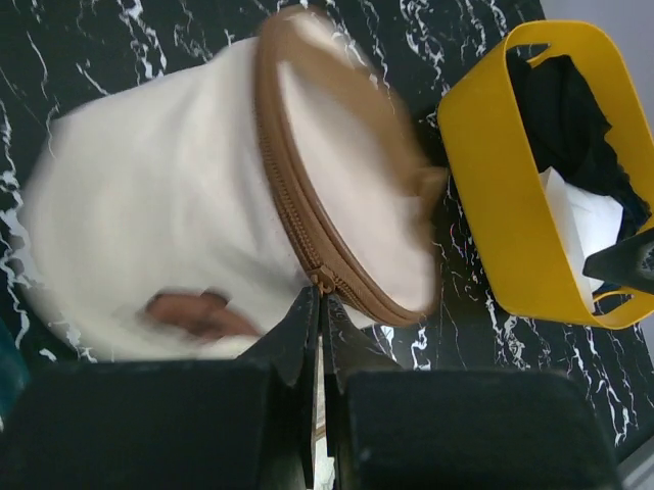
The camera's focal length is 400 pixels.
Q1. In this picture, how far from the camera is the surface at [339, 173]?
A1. The camera is 16.8 centimeters from the surface at [339, 173].

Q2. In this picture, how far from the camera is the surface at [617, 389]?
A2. The camera is 54.3 centimeters from the surface at [617, 389].

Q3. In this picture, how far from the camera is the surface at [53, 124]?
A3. The camera is 30.7 centimeters from the surface at [53, 124].

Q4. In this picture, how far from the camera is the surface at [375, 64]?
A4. The camera is 45.0 centimeters from the surface at [375, 64].

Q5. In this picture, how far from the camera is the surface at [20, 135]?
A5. The camera is 29.7 centimeters from the surface at [20, 135].

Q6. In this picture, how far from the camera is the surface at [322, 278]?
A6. The camera is 14.7 centimeters from the surface at [322, 278].

